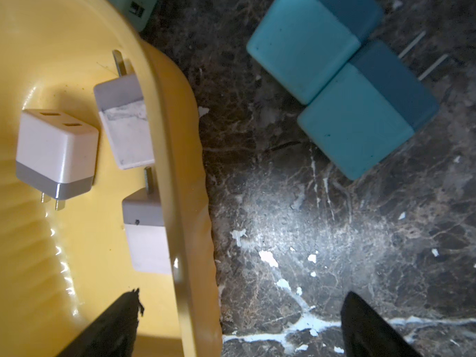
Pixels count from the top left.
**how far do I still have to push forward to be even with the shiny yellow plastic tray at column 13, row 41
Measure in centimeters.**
7.1 centimeters.

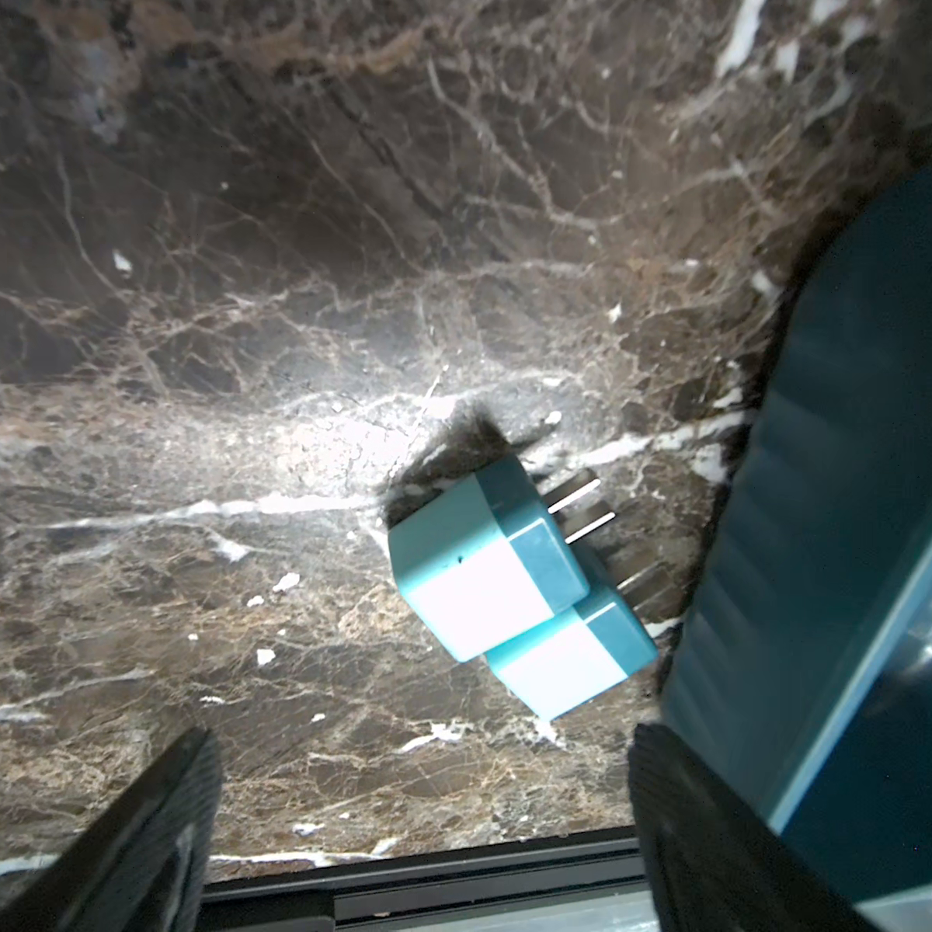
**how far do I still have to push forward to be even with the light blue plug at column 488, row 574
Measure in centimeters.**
4.7 centimeters.

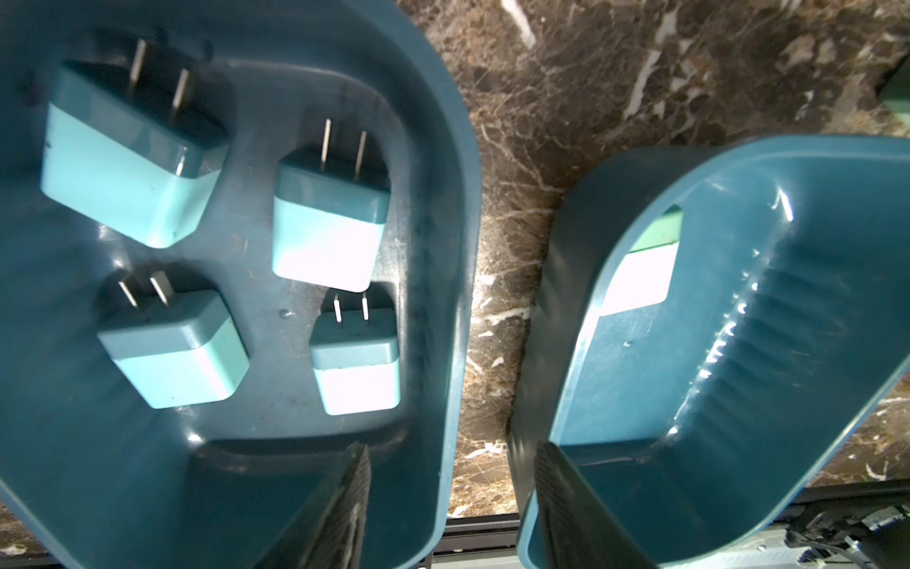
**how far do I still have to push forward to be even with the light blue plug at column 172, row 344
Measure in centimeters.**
4.7 centimeters.

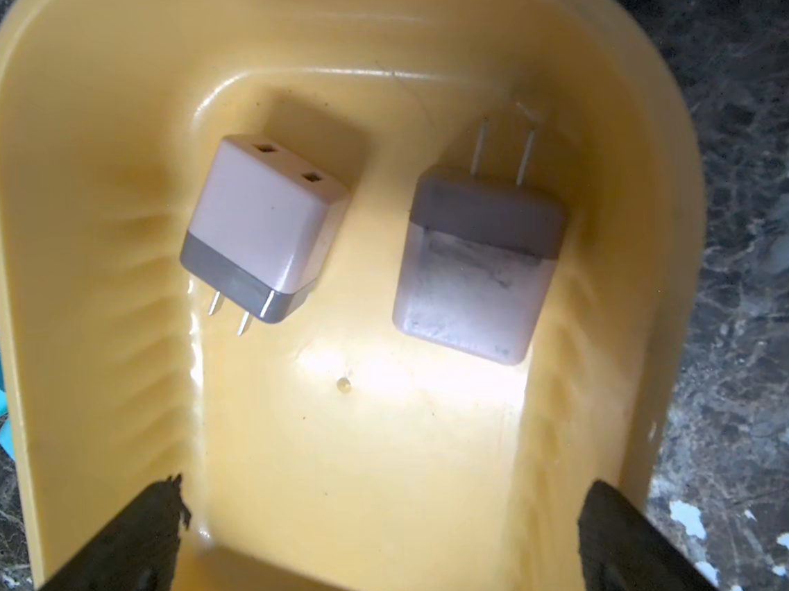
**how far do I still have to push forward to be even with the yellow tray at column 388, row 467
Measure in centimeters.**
6.2 centimeters.

